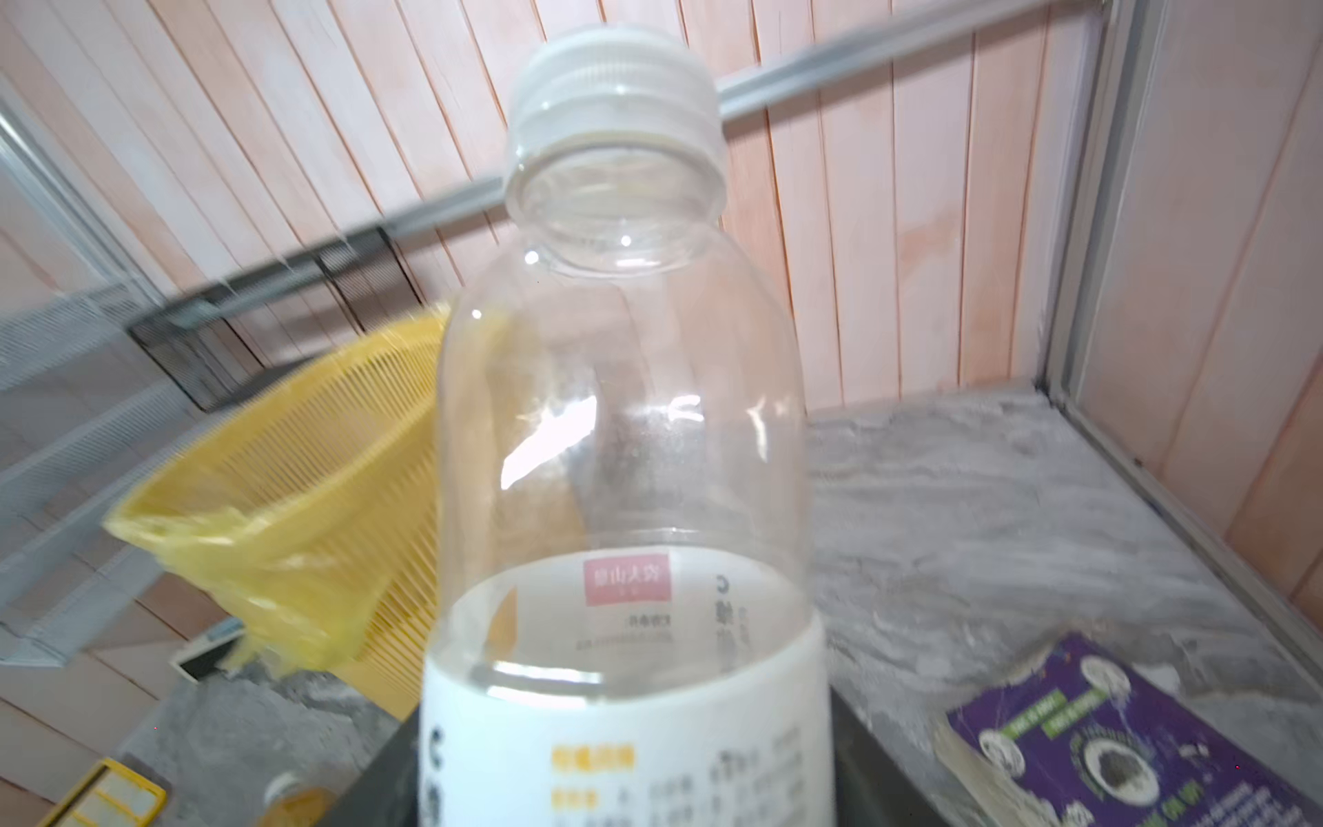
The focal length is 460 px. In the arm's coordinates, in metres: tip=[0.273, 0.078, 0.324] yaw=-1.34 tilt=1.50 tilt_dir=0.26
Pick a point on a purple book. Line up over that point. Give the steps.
Purple book: at (1146, 743)
Where the gripper would land: below the picture
Gap right in the picture ≈ 0.219 m
Gap up in the picture ≈ 0.078 m
Picture right, in the arm's axes = (cos(yaw), sin(yaw)) = (cos(-1.34), sin(-1.34)) = (0.229, -0.973)
Picture up, in the arm's axes = (-sin(yaw), cos(yaw)) = (0.973, 0.229)
Move = gap right * picture right + gap up * picture up = 0.219 * (0.229, -0.973) + 0.078 * (0.973, 0.229) = (0.126, -0.195) m
Target = tip + move = (0.273, 0.078) + (0.126, -0.195) = (0.399, -0.117) m
Distance to move = sqrt(0.126^2 + (-0.195)^2) = 0.232 m
Lined up already (within 0.02 m)? 0.232 >= 0.02, so no
